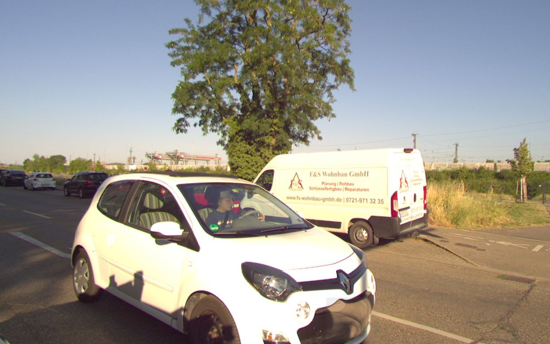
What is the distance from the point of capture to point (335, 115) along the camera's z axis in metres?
22.1

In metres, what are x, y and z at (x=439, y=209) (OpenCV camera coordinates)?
(5.69, 1.25, 12.65)

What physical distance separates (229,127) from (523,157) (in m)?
26.8

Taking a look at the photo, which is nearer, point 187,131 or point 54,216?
point 54,216

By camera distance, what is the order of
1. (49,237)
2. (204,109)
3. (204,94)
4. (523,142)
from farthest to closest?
(523,142)
(204,109)
(204,94)
(49,237)

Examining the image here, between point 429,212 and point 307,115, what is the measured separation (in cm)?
1226

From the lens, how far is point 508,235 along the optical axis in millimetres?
10928

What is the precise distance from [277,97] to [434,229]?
1192 centimetres

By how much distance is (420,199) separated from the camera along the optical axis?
31.7ft

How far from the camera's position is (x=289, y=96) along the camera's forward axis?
67.0ft

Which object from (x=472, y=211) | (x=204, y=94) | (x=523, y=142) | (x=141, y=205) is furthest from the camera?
(x=523, y=142)

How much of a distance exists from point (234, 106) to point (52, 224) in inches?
603

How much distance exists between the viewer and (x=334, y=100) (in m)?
24.8

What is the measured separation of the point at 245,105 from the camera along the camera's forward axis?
21.3 meters

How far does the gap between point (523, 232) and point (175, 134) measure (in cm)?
1822

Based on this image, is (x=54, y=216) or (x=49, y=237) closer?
(x=49, y=237)

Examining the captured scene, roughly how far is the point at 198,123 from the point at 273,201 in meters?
21.7

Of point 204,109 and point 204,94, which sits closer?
point 204,94

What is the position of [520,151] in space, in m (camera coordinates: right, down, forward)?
(21.45, -1.78, 31.33)

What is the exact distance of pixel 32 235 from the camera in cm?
884

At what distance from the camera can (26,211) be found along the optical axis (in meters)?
14.7

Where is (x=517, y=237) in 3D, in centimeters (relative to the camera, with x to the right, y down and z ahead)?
(711, 187, 1061)

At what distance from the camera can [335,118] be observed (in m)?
21.8
